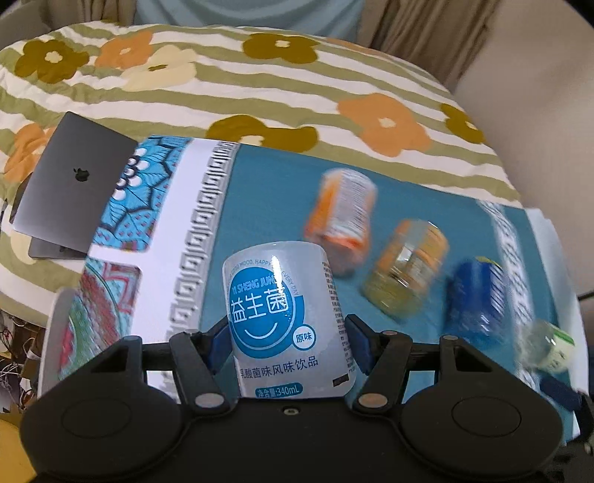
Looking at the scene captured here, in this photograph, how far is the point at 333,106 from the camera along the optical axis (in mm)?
674

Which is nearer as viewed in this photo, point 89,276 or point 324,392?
point 324,392

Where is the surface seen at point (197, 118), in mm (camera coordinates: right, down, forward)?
(-227, -335, 578)

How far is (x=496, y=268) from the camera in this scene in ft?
0.772

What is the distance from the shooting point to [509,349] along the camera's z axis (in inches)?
10.59

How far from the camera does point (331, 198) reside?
0.792ft

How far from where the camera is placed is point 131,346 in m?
0.082

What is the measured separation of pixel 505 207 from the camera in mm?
386

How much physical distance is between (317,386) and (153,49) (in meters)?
1.067

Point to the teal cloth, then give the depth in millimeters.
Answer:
[260, 207], 284 millimeters

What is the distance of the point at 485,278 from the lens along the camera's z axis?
231 mm

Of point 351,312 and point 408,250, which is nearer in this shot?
point 408,250

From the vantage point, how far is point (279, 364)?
0.119 metres

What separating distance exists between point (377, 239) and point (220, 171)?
0.627 ft

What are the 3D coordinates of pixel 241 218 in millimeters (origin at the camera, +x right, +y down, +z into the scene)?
(-51, -40, 275)

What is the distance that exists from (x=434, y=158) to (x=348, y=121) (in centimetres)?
25.9

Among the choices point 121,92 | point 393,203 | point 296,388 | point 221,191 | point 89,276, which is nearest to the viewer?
point 296,388

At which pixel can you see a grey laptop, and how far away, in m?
[71, 185], 0.382 m

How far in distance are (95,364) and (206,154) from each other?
0.284 meters
